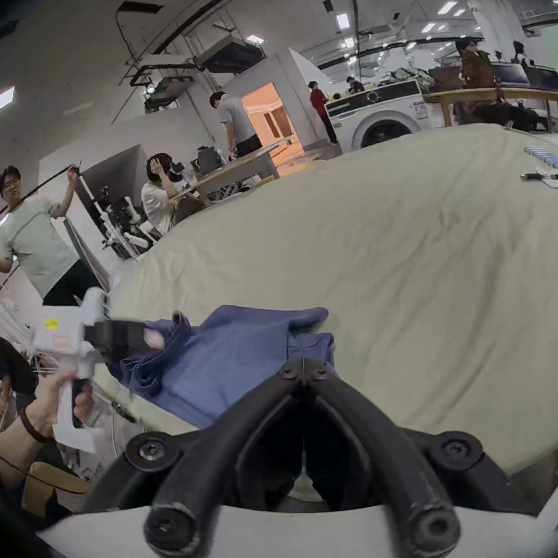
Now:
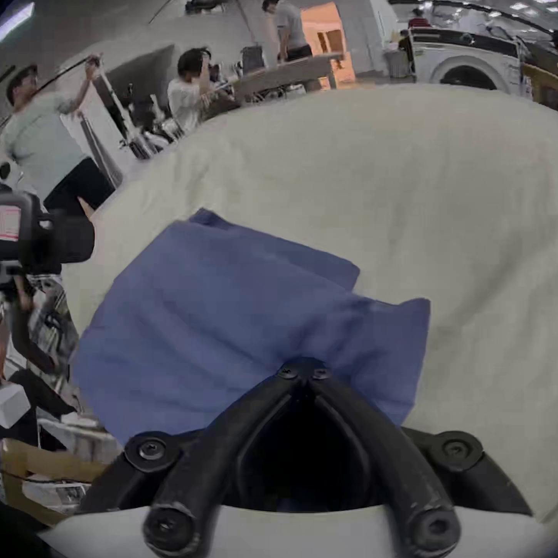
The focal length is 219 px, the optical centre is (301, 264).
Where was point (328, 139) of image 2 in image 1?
[254, 241]
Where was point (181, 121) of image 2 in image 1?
[155, 223]
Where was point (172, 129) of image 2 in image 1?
[148, 229]
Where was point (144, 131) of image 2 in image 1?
[123, 232]
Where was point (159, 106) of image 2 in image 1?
[133, 207]
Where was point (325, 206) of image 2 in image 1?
[245, 289]
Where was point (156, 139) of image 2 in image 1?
[135, 239]
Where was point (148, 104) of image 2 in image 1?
[123, 204]
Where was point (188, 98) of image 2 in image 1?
[159, 202]
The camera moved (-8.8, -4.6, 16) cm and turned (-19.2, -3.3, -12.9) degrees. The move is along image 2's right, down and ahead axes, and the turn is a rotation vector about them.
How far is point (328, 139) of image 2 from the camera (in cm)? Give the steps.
Match in image 1: (254, 241)
Lens distortion: too large to triangulate
Depth by eye ≈ 28.9 cm
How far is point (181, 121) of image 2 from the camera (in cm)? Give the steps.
Match in image 1: (155, 223)
Lens distortion: too large to triangulate
Depth by eye ≈ 137.1 cm
